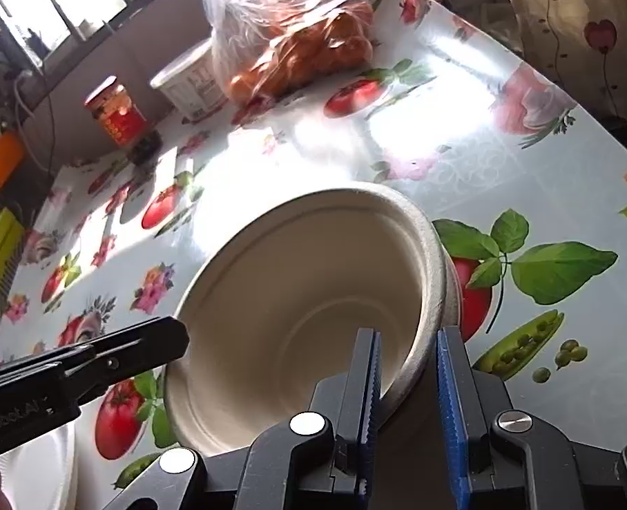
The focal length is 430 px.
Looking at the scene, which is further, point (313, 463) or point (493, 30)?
point (493, 30)

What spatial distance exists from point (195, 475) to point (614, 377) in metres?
0.157

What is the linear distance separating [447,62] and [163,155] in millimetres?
421

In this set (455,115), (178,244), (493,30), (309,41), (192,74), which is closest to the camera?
(455,115)

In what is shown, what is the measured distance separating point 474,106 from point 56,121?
883mm

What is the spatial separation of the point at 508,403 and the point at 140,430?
267 mm

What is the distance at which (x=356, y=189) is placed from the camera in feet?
0.582

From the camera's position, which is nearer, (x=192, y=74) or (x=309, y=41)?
(x=309, y=41)

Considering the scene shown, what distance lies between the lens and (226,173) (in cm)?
42.7

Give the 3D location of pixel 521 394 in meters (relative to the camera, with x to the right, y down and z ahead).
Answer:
(0.084, 0.061, 0.156)

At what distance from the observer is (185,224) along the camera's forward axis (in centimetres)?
40.8

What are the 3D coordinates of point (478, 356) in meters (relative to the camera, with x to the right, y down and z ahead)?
(0.073, 0.047, 0.178)

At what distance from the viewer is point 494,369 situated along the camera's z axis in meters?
0.170

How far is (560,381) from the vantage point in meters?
0.149

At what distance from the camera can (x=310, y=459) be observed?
7.8 cm

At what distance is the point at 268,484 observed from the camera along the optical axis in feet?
0.222

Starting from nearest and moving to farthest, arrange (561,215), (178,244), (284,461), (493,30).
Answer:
(284,461), (561,215), (178,244), (493,30)

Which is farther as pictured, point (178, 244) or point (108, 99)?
point (108, 99)

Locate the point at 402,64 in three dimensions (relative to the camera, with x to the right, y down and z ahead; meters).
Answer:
(0.084, -0.193, 0.392)

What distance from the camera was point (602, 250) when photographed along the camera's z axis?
6.72 inches

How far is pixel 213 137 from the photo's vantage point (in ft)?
1.712

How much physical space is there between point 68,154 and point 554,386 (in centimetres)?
99.2

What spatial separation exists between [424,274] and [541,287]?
80 mm
